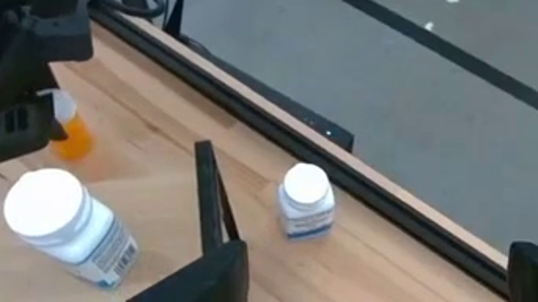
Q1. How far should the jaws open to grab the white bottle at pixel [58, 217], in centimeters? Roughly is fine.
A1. 4 cm

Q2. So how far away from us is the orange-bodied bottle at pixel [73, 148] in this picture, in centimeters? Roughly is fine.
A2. 52 cm, roughly.

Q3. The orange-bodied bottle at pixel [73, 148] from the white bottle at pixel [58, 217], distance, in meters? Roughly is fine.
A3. It's about 0.30 m.

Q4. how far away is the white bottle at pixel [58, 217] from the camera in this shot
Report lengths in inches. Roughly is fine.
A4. Looks like 10 in.

